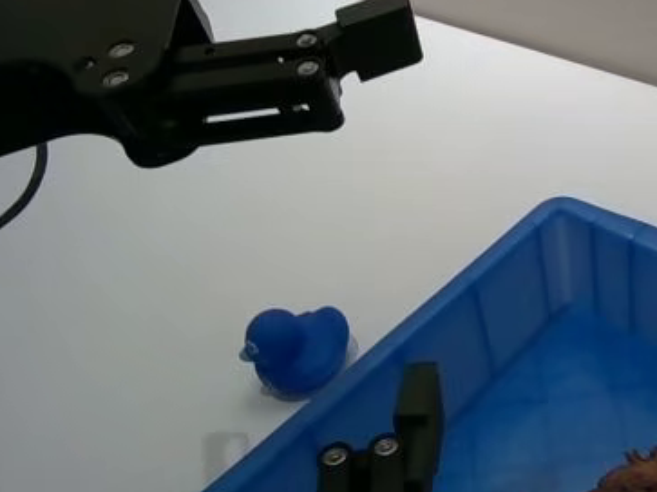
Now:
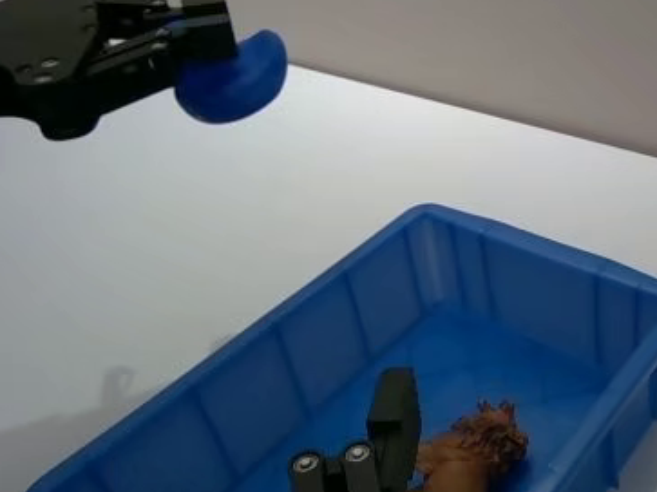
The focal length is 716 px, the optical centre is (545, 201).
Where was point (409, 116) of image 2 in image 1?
[516, 70]
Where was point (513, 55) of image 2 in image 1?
[638, 3]
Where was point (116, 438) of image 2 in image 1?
out of view
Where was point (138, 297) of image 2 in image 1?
[233, 277]
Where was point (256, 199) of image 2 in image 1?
[353, 165]
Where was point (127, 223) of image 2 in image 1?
[218, 188]
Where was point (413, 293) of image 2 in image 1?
[541, 298]
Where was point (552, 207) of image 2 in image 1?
out of view
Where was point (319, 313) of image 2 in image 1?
[443, 332]
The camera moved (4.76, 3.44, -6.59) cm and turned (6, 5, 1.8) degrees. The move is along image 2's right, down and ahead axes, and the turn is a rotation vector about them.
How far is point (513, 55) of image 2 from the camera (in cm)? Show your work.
Match in image 1: (638, 3)
Lens distortion: small
With the camera's turn undone = (638, 3) rotated by (-6, -5, -1.8) degrees = (569, 81)
Parallax in x = 569 - 513 = 56 px
Pixels from centre = 569 - 545 = 24 px
Depth = (focal length * move right - pixels from centre * move ahead) / parallax = (716 * 4.76 - 24 * (-6.59)) / 56 = (3408.16 - (-158.16)) / 56 = 3566.32 / 56 = 63.7 cm
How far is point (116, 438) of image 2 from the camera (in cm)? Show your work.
Match in image 1: out of view, so can't triangulate
Depth by eye ≈ 29.5 cm
